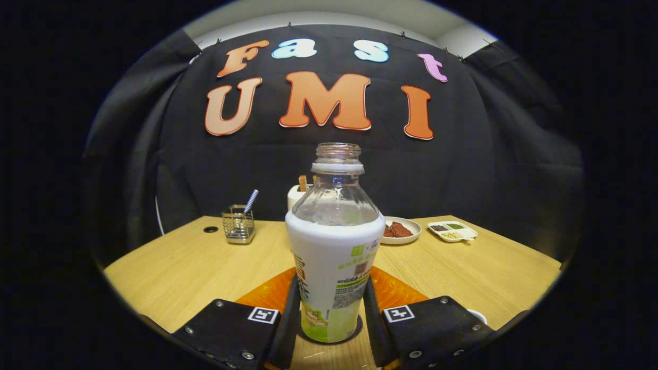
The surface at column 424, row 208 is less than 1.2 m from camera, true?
yes
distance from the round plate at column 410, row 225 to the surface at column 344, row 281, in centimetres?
50.3
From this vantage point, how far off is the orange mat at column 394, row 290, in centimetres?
8.9
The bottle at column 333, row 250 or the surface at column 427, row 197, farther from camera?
surface at column 427, row 197
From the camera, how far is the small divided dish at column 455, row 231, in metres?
0.437
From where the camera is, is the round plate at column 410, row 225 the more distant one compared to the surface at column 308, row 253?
yes
